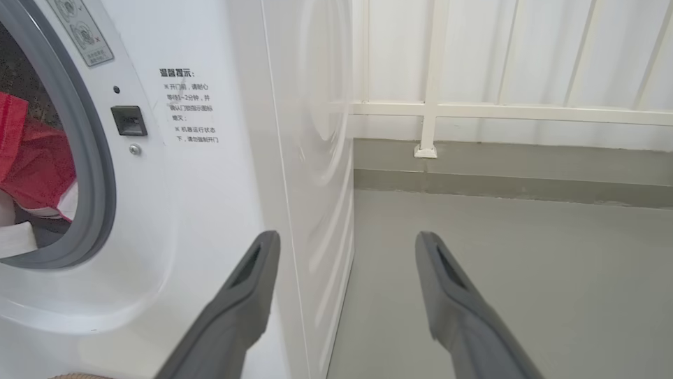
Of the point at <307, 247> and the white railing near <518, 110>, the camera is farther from the white railing near <518, 110>.
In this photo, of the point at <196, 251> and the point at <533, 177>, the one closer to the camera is the point at <196, 251>.
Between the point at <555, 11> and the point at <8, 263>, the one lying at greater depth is the point at <555, 11>.
